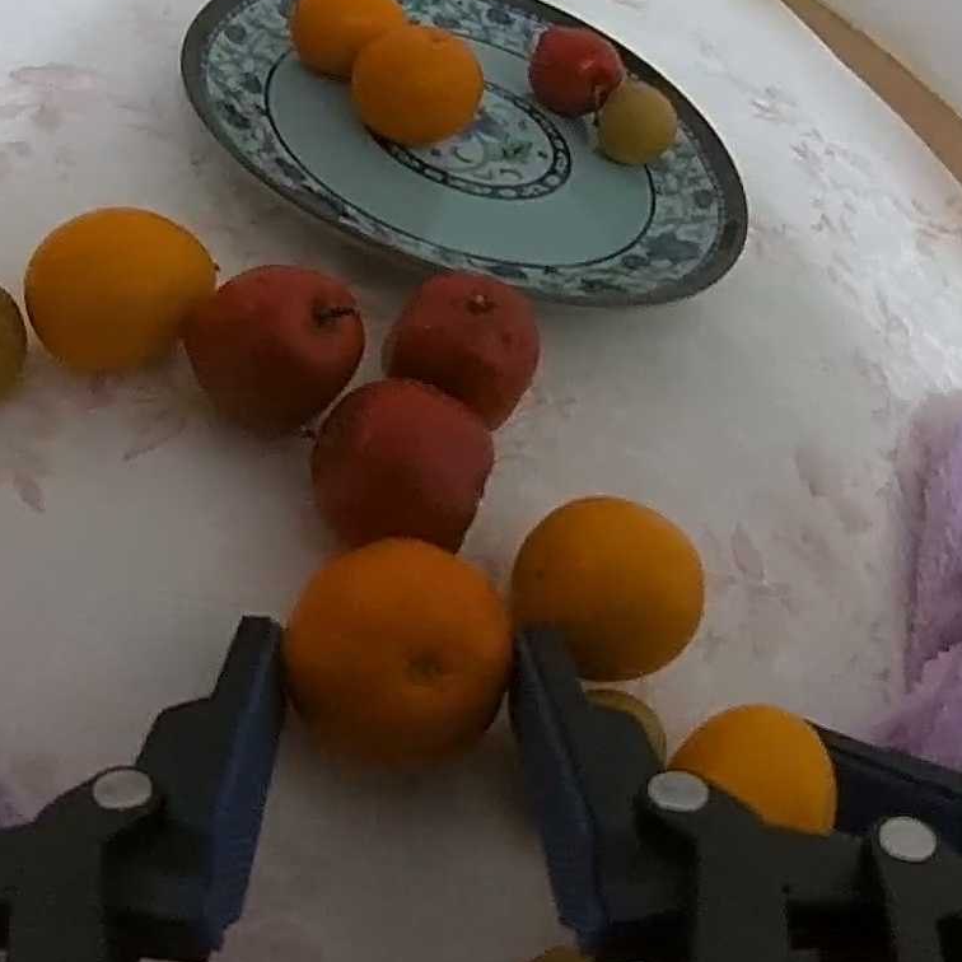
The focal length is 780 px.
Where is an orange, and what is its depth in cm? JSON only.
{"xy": [398, 649], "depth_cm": 10.4}
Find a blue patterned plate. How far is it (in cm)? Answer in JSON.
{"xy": [678, 267], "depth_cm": 19.8}
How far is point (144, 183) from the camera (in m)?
0.18
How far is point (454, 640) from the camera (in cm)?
10.7
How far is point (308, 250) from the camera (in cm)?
18.3
